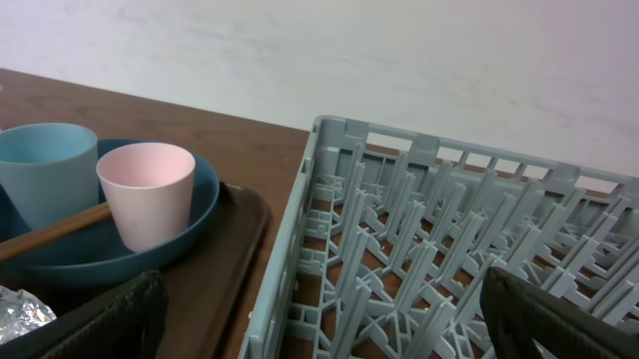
Input: Locate a light-blue cup and estimate the distance from the camera (mm). If it isn't there, say 'unknown'.
Output: (45, 171), 249 mm
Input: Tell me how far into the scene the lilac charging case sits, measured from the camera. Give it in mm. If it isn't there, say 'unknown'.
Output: unknown
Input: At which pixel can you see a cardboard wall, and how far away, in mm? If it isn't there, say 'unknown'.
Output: unknown
Input: Can the camera see the pink cup right now?
Output: Yes
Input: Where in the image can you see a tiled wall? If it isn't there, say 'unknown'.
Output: unknown
